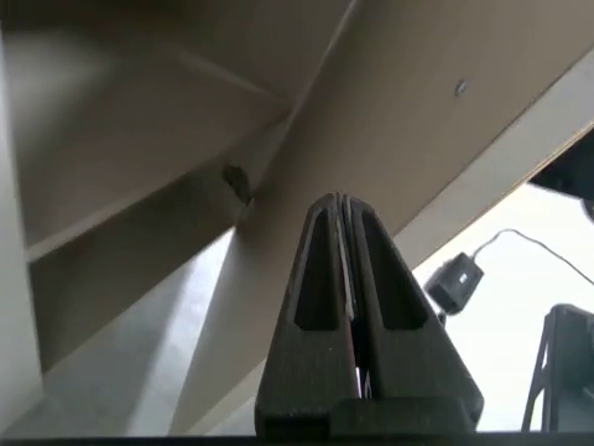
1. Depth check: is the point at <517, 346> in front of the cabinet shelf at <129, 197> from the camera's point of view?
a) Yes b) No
b)
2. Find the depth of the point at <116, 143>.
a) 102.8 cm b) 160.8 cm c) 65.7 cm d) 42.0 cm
d)
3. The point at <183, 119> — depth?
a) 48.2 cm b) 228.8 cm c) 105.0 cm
a)
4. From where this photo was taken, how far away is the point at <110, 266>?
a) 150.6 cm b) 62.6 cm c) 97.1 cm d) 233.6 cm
b)
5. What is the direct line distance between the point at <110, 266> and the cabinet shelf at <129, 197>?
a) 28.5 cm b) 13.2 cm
a)
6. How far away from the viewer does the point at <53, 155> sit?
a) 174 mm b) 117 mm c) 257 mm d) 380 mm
d)
